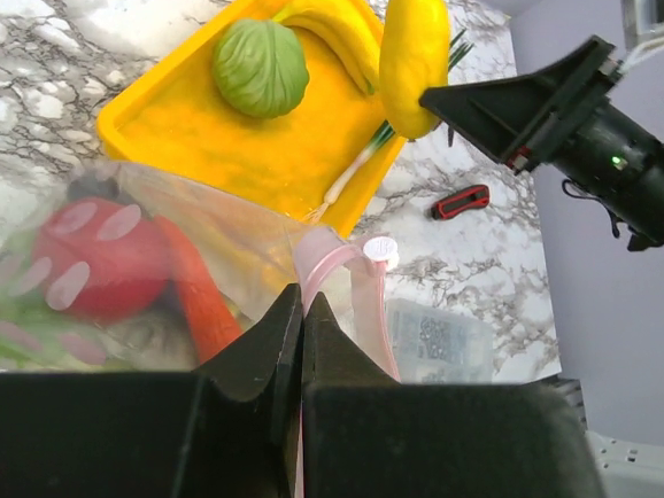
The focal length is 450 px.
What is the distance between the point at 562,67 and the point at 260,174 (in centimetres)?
30.9

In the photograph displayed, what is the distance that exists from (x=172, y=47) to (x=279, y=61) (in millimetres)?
119

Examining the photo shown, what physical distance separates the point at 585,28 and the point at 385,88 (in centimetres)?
68.8

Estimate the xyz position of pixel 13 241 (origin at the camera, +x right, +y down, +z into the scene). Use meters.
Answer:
(-0.251, -0.006, 0.345)

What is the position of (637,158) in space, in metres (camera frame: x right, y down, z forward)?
(0.211, -0.063, 0.312)

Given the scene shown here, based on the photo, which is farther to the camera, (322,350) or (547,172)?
(547,172)

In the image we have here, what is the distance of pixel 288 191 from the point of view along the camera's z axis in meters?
0.519

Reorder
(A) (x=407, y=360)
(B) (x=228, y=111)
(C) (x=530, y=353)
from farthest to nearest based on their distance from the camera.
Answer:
1. (C) (x=530, y=353)
2. (A) (x=407, y=360)
3. (B) (x=228, y=111)

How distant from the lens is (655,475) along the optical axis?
0.508m

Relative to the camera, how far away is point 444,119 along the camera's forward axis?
13.93 inches

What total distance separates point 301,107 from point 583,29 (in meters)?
0.623

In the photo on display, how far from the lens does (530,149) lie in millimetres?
323

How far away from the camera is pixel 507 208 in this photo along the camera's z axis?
2.639 feet

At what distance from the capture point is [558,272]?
867 mm

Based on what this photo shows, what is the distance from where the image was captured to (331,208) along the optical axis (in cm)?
54.0

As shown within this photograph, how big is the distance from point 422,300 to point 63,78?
19.41 inches

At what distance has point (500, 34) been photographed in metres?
0.887

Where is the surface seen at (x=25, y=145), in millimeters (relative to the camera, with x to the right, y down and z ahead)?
(-256, -87, 366)

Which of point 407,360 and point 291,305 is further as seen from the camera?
point 407,360

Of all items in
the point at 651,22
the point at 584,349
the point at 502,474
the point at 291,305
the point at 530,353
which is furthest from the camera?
the point at 584,349

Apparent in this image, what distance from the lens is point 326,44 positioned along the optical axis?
0.586 metres

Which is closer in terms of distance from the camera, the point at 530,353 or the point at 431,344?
the point at 431,344

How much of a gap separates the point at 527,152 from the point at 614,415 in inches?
27.73
